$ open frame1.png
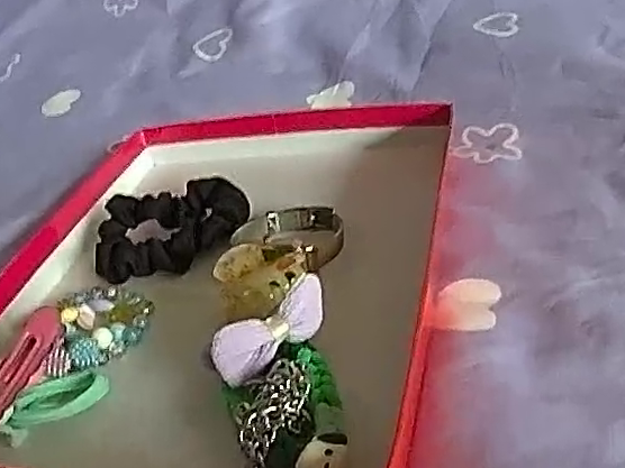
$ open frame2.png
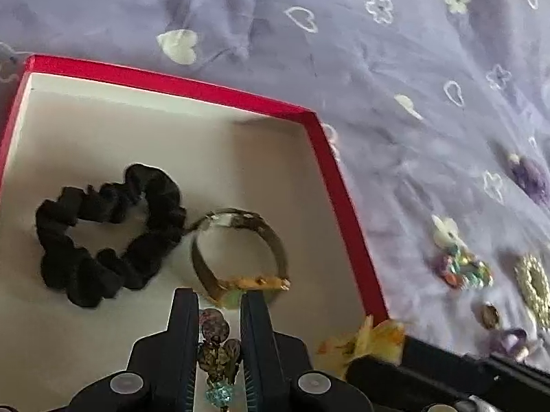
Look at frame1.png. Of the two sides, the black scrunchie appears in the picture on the left.
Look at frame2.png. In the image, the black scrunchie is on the left.
